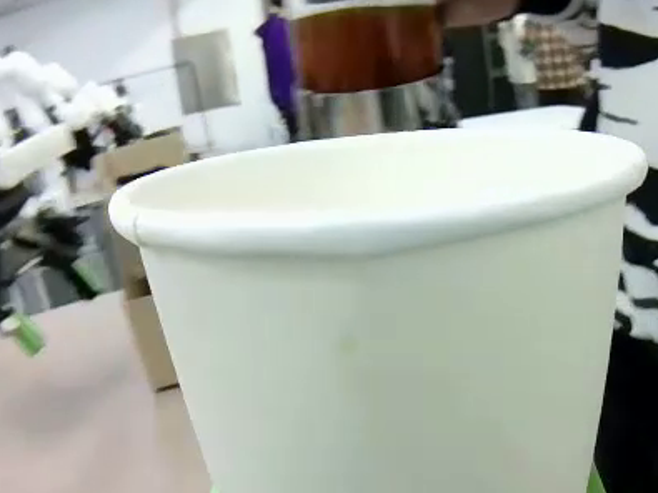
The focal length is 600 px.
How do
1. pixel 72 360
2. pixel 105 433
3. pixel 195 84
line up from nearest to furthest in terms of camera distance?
pixel 105 433
pixel 72 360
pixel 195 84

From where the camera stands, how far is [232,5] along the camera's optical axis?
602.1 centimetres

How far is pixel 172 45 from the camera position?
19.488 ft

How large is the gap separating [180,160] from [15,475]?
13.33 inches

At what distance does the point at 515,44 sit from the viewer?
4.700 meters

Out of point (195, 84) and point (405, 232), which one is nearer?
point (405, 232)

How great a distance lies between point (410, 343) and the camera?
6.2 centimetres

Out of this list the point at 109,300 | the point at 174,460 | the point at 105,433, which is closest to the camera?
the point at 174,460

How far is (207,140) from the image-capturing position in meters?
6.202

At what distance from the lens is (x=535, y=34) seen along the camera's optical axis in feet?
13.828

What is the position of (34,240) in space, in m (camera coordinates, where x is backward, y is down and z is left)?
(-0.517, -0.010, 0.273)

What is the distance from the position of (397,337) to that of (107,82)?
21.122 feet

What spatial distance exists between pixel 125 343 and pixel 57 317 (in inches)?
8.35

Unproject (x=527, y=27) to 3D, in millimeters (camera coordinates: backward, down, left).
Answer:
(-4308, -1719, -1495)

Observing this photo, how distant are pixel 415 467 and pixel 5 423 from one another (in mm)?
603

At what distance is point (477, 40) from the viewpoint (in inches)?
244.20

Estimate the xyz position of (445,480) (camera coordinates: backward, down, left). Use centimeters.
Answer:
(-7.0, 2.9, -1.4)

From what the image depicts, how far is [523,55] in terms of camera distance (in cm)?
456.7

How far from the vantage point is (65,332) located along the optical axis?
0.766m

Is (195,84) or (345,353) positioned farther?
(195,84)

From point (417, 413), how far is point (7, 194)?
1.607 feet

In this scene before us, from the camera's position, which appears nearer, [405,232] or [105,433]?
[405,232]

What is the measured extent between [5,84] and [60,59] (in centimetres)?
417.2
